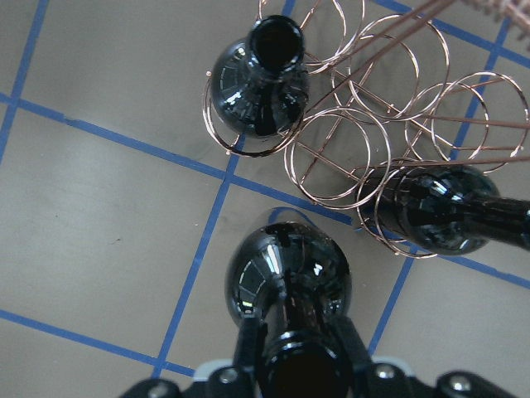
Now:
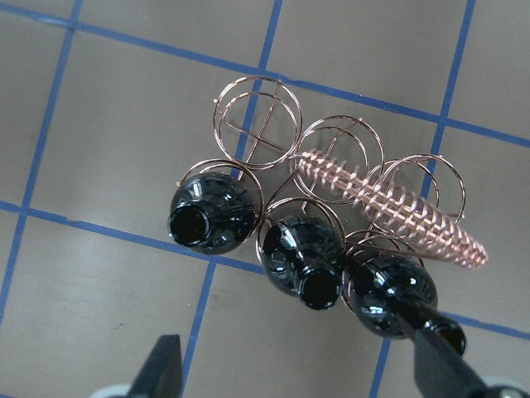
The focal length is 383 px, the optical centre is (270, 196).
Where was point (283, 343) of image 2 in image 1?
hidden
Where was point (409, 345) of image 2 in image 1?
[424, 288]
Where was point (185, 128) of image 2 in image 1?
[208, 24]
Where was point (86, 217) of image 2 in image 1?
[86, 116]
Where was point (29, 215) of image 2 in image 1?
[19, 107]
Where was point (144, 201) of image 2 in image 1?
[154, 104]
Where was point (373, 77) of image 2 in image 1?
out of view
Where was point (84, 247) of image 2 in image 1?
[81, 150]
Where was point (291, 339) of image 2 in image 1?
hidden
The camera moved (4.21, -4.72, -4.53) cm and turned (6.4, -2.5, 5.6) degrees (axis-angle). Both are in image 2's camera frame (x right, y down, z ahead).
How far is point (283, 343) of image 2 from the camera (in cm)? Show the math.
Same point in image 1: hidden, so can't triangulate
Depth ≈ 48.0 cm
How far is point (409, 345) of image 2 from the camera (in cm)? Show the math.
Same point in image 1: (424, 288)
Lens distortion: small
Corrected for the turn = (424, 288) rotated by (-6.4, 2.5, -5.6) degrees = (460, 320)
Shift in x = 460 - 409 = 51 px
Pixels from centre = 460 - 270 = 190 px
Depth = (focal length × move right - pixels from centre × move ahead) / shift = (383 × 4.21 - 190 × (-4.53)) / 51 = (1612.43 - (-860.7)) / 51 = 2473.13 / 51 = 48.5 cm
